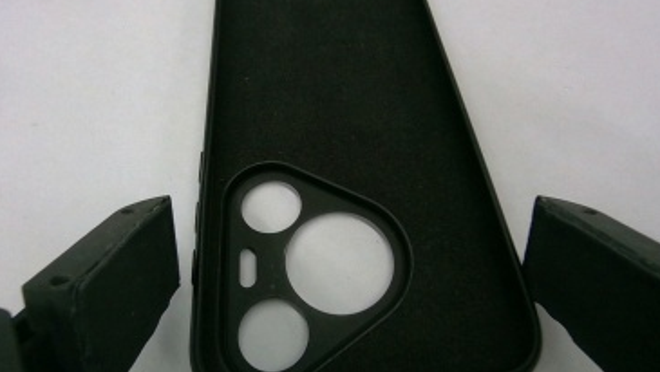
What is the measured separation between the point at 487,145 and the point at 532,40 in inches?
2.04

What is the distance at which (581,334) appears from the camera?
0.243ft

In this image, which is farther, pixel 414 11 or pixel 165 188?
pixel 414 11

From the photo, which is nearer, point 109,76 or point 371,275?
point 371,275

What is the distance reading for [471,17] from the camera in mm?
151

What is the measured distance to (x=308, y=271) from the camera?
10.4 centimetres

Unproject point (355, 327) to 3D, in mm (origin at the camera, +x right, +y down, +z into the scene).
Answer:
(6, 35, 97)

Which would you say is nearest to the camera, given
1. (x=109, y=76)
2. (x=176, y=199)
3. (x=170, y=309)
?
(x=170, y=309)

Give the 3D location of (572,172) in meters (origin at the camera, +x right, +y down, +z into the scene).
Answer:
(0.071, -0.004, 0.118)

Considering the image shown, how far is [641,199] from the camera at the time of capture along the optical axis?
114 mm

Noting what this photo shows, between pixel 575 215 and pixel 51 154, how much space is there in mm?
144

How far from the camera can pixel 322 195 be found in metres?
0.114

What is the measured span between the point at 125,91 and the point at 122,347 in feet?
0.328

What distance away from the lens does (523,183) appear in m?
0.117

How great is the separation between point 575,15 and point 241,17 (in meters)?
0.127

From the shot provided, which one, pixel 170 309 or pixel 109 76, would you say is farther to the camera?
pixel 109 76

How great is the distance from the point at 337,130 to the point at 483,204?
4.9 centimetres

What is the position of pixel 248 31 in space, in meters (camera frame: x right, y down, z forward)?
(-0.031, -0.059, 0.148)

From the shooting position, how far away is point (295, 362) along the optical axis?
94mm

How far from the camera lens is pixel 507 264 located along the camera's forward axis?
0.102 m

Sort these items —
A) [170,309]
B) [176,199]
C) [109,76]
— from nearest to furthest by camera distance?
[170,309], [176,199], [109,76]

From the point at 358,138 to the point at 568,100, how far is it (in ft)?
0.232

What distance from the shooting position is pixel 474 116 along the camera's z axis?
12.8 cm
